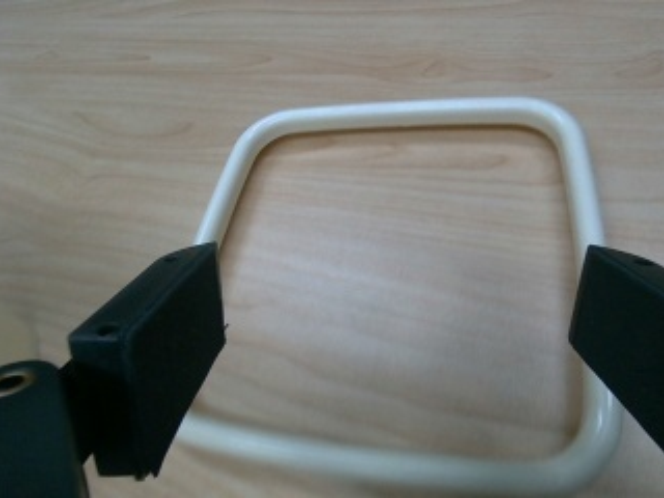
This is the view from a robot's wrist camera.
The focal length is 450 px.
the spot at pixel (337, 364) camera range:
168 mm
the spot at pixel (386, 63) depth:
252 mm
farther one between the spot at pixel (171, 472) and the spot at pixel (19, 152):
The spot at pixel (19, 152)
